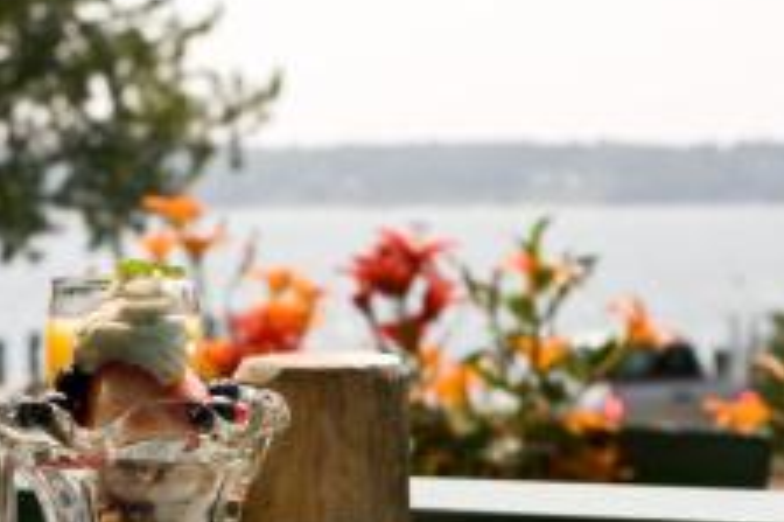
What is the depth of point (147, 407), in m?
1.399
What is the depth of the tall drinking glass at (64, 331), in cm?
172.3
